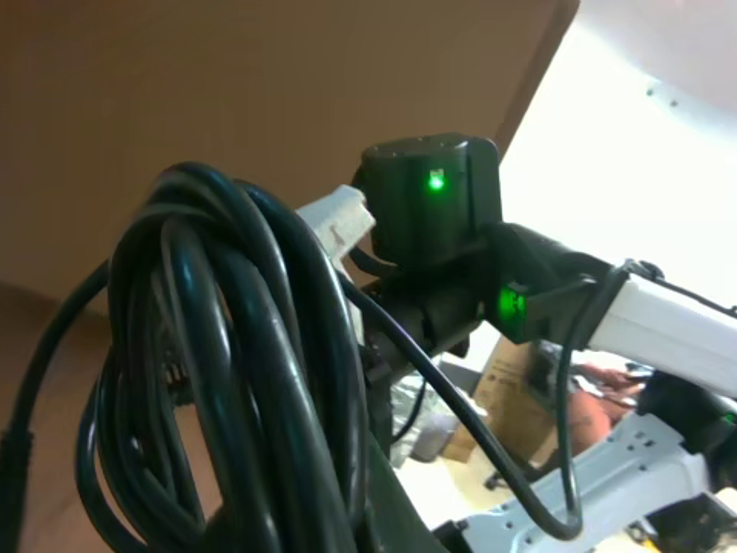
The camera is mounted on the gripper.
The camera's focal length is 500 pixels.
the surface at x=671, y=42 / the surface at x=117, y=72 distance: 262 centimeters.
the surface at x=237, y=149–the surface at x=467, y=461 distance: 242 centimeters.
closest between the surface at x=237, y=149 and the surface at x=703, y=197: The surface at x=237, y=149.
